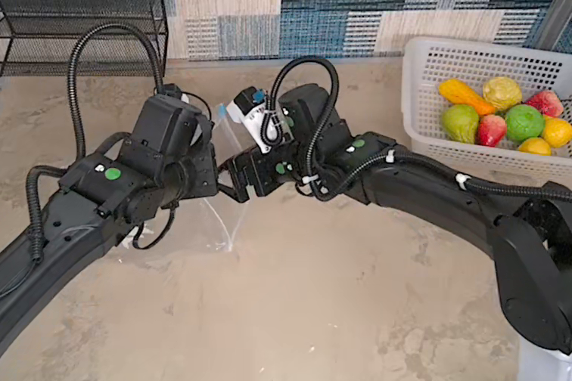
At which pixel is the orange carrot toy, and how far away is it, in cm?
(455, 91), 111.9 cm
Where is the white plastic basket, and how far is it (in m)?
(537, 105), 1.079 m
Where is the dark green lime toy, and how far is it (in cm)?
(523, 122), 104.1 cm
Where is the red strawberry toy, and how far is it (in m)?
(492, 128), 1.038 m
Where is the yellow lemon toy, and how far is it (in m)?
(557, 131), 1.037 m
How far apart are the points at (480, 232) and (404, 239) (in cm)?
43.3
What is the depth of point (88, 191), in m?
0.540
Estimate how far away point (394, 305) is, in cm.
89.2
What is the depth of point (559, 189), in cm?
52.7
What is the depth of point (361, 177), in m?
0.664
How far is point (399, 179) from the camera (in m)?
0.624
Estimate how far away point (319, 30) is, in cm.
121.4
